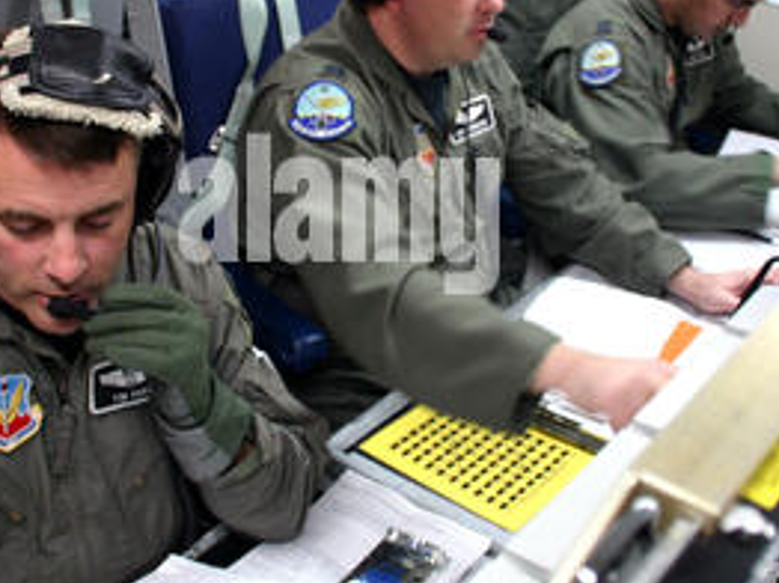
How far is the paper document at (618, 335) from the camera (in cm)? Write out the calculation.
Endpoints: (522, 310), (740, 342)
Physical size ≈ 33.9 cm
Size in pixels = sqrt((740 - 522)^2 + (342 - 310)^2) = 220 px
Focal length ≈ 960 px
Distance = focal length * physical size / size in pixels = 960 * 33.9 / 220 = 147.9 cm
